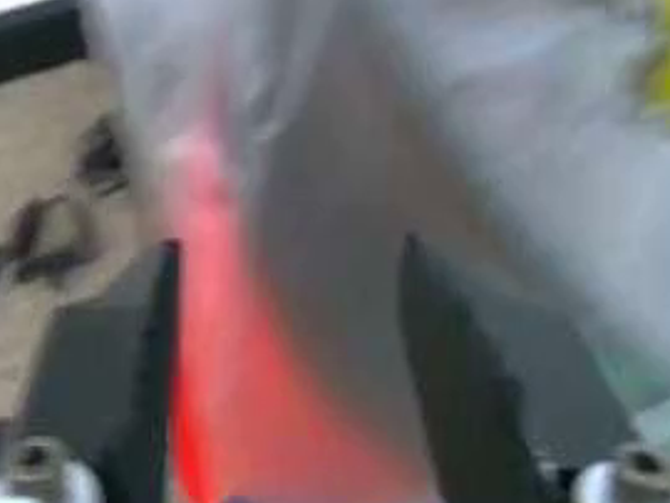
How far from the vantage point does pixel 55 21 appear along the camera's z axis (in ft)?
1.859

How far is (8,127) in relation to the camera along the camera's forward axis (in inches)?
22.16

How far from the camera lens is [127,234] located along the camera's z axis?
0.563 m

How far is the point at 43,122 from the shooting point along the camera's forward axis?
0.574 m

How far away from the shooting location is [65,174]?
56.6 cm
